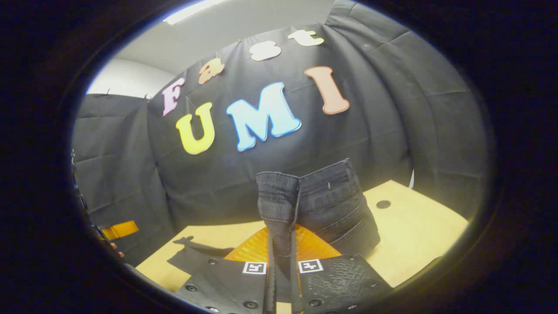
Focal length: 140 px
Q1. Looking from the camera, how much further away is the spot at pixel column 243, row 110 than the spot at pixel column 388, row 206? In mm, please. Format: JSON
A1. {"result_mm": 356}

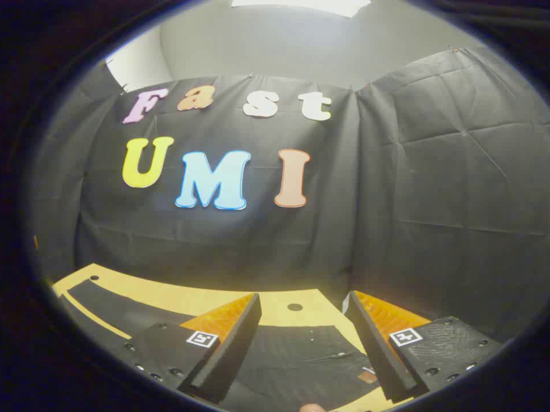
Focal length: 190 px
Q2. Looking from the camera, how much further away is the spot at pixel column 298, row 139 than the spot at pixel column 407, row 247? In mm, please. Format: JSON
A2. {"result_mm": 326}

